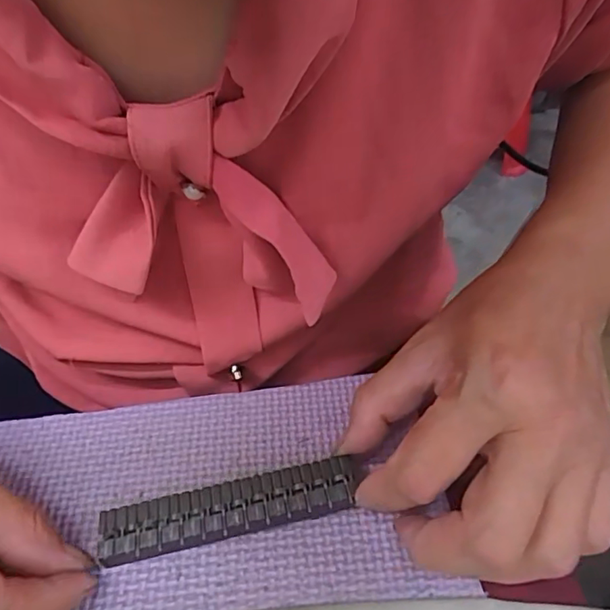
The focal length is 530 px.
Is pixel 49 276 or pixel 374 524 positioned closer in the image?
pixel 374 524

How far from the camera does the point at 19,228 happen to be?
0.24 meters

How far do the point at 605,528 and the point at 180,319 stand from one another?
0.19m

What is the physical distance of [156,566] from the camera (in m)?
0.20

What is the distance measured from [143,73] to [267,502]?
168mm

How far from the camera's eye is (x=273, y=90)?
0.17 metres

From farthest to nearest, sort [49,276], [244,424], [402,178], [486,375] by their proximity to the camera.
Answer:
1. [244,424]
2. [49,276]
3. [402,178]
4. [486,375]

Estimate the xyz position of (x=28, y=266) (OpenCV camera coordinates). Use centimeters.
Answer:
(-13.0, -1.8, 25.1)

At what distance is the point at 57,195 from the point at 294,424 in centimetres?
15.5

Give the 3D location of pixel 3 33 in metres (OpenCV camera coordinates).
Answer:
(-0.094, -0.084, 0.165)

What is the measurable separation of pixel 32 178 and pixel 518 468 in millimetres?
212

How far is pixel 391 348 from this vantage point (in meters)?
0.33

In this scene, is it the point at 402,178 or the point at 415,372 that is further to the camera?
the point at 402,178

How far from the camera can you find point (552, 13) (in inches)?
8.02

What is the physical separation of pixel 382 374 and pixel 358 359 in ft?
0.36

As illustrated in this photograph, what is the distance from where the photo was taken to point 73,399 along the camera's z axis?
345 millimetres

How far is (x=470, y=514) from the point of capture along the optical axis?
0.507 feet

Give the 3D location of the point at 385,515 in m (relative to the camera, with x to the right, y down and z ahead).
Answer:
(0.032, 0.083, 0.208)

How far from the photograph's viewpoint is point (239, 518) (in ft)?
0.65

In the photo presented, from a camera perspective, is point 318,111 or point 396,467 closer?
point 396,467

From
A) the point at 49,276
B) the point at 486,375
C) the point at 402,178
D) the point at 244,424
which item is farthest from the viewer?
the point at 244,424

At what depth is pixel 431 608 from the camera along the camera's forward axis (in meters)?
0.18

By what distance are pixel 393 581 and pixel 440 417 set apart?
7.0cm
